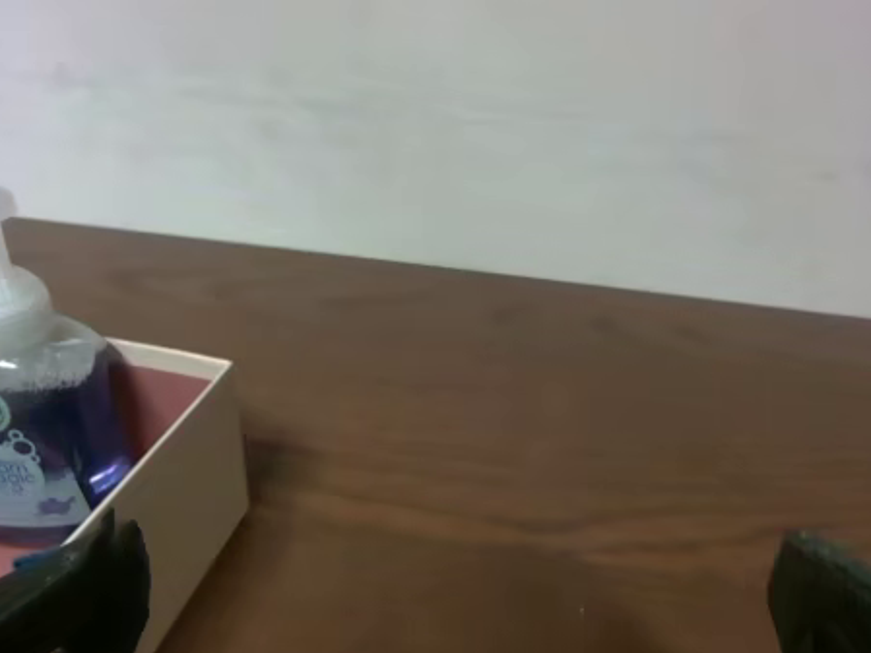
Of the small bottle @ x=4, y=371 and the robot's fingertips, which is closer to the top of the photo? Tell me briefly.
The small bottle @ x=4, y=371 is closer to the top edge than the robot's fingertips.

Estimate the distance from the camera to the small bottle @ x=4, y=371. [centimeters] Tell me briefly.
24.1 cm, roughly.

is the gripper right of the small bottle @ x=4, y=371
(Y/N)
Y

